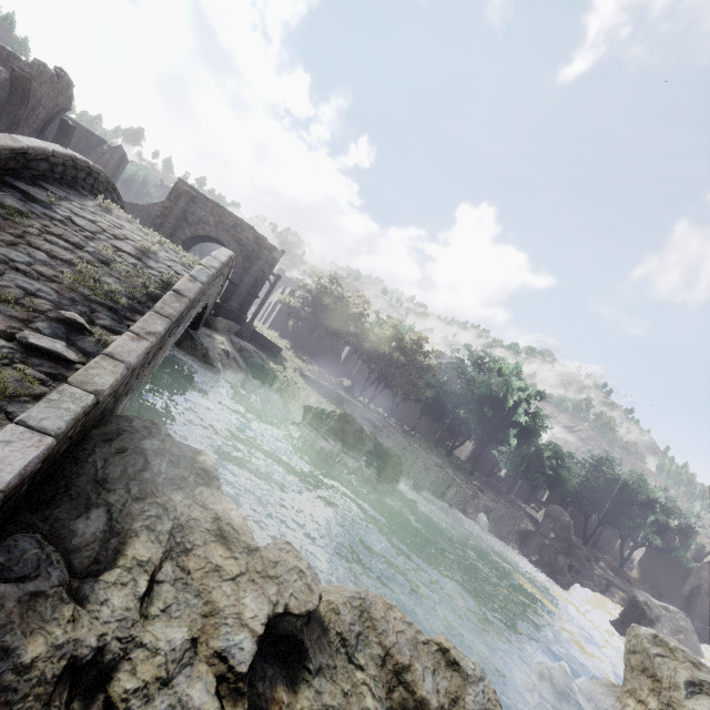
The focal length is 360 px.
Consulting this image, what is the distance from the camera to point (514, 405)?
111 ft

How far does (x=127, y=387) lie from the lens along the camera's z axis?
5.32m

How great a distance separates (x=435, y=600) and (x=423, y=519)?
7636 mm

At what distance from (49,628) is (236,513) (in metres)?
1.93

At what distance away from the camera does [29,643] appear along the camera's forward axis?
2.32 m

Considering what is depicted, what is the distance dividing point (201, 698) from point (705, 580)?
67.5m

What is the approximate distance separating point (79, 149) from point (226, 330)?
33.4 meters

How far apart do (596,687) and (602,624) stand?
1750 cm

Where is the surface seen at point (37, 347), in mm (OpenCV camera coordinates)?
(-3903, -89, 4359)

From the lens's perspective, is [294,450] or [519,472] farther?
[519,472]

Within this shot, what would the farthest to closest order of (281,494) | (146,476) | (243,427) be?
(243,427), (281,494), (146,476)

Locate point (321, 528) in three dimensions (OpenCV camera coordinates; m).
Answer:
(-0.92, 4.73, 9.68)

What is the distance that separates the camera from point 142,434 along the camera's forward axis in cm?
463

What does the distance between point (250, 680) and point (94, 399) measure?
2.96 meters

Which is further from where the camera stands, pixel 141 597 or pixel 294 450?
pixel 294 450

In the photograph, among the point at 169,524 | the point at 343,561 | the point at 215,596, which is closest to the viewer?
the point at 215,596

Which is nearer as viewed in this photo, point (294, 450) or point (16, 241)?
point (16, 241)

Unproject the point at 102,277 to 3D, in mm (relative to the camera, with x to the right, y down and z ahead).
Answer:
(-4316, -1318, 6070)

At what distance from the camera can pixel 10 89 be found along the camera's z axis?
2138 cm

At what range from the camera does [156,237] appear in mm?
8500

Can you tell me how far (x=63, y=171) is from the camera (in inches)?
307

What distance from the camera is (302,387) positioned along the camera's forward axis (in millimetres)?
23531

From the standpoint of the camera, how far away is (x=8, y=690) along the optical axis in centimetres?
215
